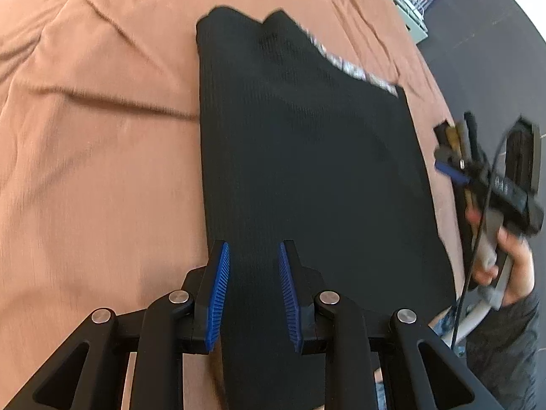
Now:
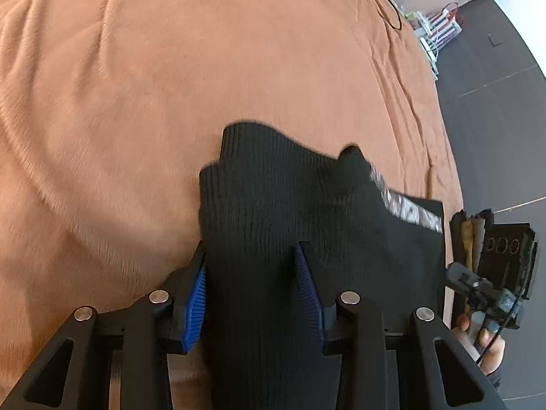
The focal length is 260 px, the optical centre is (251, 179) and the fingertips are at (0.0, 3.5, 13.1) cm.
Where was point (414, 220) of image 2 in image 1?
[360, 77]
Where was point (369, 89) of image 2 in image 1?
[326, 21]
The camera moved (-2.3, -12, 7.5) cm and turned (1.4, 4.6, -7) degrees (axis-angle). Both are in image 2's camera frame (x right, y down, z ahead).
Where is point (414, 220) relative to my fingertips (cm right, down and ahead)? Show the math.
In image 1: (360, 77)
Lens distortion: too large to triangulate
Depth ≈ 18.6 cm
Right of the camera ≈ 13.7 cm
Down from the camera ≈ 3.4 cm
From the fingertips = (right, down, depth) − fingertips = (13.7, 3.4, 18.6) − (0.0, 3.5, 13.1) = (13.7, -0.1, 5.5) cm
Between the fingers? no
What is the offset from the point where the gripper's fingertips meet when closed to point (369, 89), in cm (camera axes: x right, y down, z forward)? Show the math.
In image 1: (326, 21)
Lens distortion: too large to triangulate
Depth ≈ 25.3 cm
Right of the camera ≈ 12.9 cm
Down from the camera ≈ -9.9 cm
From the fingertips = (right, down, depth) − fingertips = (12.9, -9.9, 25.3) − (0.0, 3.5, 13.1) = (12.9, -13.4, 12.2) cm
Between the fingers? no
